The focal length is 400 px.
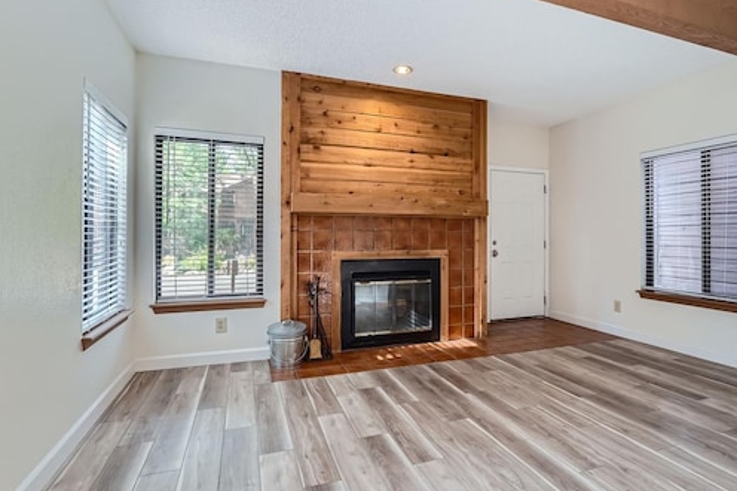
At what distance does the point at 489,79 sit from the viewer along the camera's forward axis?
3.76 meters

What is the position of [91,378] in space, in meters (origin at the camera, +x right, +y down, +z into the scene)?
(-1.63, 0.78, 2.57)

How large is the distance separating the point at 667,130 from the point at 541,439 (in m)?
3.35

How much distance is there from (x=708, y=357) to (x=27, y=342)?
4.77 m

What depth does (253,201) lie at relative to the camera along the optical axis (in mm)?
3769

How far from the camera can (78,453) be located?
2273 mm

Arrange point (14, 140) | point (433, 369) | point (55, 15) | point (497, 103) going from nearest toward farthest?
point (14, 140) < point (55, 15) < point (433, 369) < point (497, 103)

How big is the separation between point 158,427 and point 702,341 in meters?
4.37

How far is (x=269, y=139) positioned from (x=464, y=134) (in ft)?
6.77

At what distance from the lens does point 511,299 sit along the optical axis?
5270 millimetres

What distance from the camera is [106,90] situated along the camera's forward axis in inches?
110

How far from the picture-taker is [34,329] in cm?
193

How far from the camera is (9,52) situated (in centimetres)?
170

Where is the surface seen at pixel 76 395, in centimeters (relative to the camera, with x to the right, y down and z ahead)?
(-156, 80, 236)

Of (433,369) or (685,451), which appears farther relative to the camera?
(433,369)

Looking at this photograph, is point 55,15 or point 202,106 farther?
point 202,106

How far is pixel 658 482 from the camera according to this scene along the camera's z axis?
1773mm

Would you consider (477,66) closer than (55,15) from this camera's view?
No

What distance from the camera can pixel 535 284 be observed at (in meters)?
5.36

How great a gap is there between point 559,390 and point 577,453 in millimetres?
872

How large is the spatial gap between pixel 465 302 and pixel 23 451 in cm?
367

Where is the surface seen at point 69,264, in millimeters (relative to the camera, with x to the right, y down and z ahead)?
(-1565, 93, 2284)

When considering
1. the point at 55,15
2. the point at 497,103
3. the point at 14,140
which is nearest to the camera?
the point at 14,140
